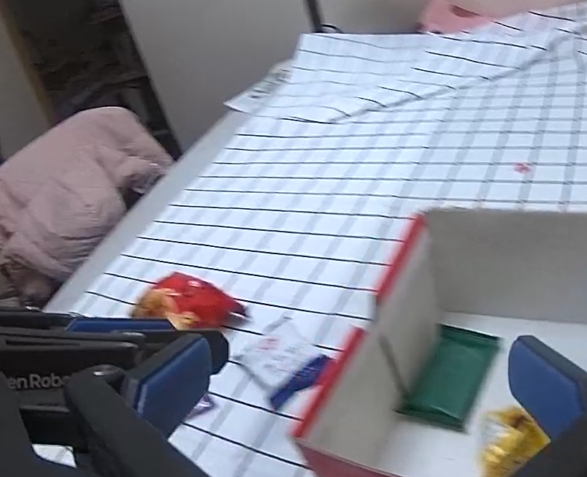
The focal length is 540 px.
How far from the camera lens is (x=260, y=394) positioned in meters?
0.459

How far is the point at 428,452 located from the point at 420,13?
3.247 ft

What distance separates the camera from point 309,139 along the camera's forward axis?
0.832m

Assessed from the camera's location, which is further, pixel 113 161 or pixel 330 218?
pixel 113 161

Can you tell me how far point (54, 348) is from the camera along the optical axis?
139 millimetres

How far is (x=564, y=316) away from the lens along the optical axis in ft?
1.292

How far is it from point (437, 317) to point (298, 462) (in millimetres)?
167

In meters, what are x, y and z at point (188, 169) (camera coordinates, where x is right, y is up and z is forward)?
(-0.176, 0.114, 0.892)

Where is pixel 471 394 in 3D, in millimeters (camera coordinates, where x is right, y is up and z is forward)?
(128, -116, 374)

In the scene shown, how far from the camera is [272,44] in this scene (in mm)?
1282

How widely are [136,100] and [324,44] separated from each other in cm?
269.3

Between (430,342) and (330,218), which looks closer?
(430,342)

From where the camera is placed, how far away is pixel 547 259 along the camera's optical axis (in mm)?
372

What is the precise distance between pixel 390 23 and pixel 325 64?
0.241 metres

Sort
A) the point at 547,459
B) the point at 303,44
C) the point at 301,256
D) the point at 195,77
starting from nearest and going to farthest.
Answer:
the point at 547,459, the point at 301,256, the point at 303,44, the point at 195,77

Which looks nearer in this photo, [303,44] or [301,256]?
[301,256]

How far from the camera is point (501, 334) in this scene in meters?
0.415

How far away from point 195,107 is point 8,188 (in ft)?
1.873

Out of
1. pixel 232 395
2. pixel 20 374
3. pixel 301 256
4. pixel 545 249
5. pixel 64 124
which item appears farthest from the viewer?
pixel 64 124

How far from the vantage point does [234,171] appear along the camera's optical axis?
0.823 m

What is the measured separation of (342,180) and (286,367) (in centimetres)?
31.5

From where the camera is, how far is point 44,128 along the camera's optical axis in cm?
228.3

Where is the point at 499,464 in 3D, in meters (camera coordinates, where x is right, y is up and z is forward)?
(0.126, -0.146, 0.307)
